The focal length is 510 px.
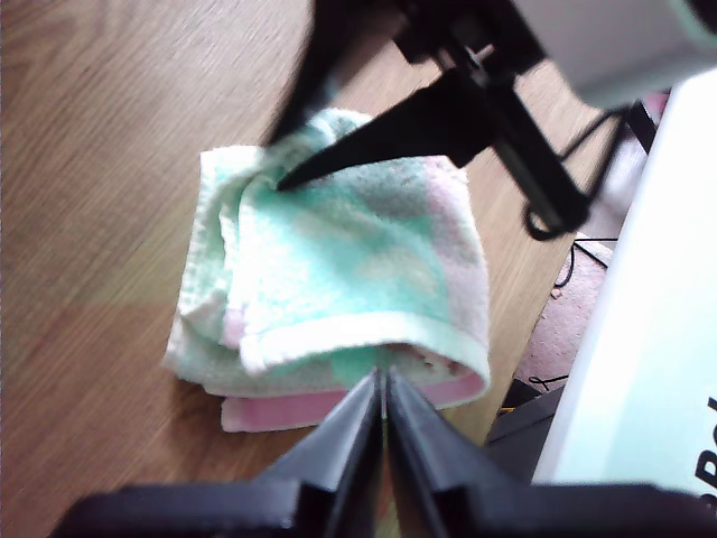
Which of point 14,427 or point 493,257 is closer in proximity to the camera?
point 14,427

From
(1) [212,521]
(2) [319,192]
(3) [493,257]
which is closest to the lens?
(1) [212,521]

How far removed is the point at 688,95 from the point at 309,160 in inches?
11.46

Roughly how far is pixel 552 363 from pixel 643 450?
0.870 m

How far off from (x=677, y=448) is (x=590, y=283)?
994 millimetres

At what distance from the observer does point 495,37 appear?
6.09 inches

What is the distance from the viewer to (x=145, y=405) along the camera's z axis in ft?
0.659

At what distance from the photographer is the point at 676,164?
1.028 ft

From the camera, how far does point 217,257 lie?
0.197 m

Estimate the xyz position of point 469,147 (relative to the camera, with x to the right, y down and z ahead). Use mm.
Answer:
(35, -43, 173)

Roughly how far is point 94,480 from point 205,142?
0.155m

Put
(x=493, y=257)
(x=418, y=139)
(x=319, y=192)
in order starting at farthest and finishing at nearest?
(x=493, y=257), (x=319, y=192), (x=418, y=139)

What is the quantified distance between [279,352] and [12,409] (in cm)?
11.1

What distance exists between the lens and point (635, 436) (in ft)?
0.777

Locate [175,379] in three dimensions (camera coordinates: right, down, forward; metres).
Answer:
(-0.078, 0.042, 0.207)

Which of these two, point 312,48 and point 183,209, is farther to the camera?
point 183,209

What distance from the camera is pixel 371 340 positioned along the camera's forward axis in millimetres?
164

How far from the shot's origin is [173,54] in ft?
0.871

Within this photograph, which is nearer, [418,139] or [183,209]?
[418,139]

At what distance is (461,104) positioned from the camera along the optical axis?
0.563ft

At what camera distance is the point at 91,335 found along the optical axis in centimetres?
20.6

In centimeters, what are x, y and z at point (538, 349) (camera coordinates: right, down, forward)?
(36.1, 15.5, 106.6)

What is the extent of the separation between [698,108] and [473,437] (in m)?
0.276
